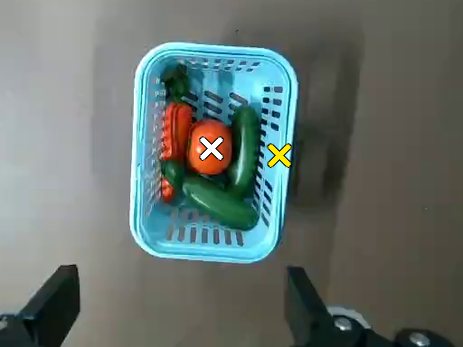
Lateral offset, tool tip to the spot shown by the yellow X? Right 10.4 cm.
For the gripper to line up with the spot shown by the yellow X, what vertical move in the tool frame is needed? Up 1.0 cm.
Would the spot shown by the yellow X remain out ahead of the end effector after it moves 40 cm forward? No.
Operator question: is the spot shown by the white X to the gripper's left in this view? No.
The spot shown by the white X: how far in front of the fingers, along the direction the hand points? 36.1 cm.
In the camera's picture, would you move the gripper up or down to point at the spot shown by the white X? Up.
